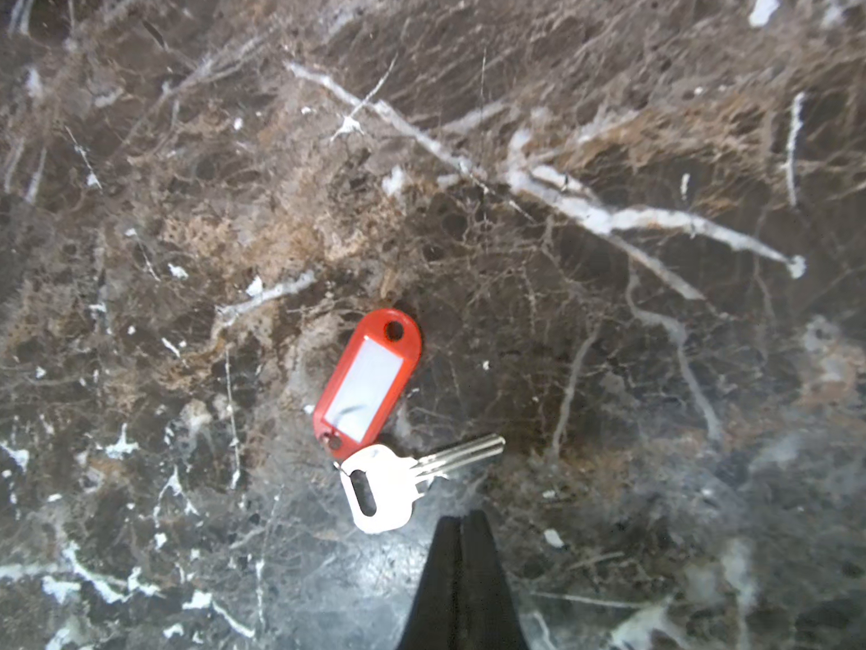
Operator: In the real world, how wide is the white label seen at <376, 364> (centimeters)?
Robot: 1.4
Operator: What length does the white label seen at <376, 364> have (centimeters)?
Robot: 3.0
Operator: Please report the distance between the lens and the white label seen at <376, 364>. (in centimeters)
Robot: 11.9
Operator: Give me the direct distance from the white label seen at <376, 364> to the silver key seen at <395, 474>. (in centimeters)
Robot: 3.2
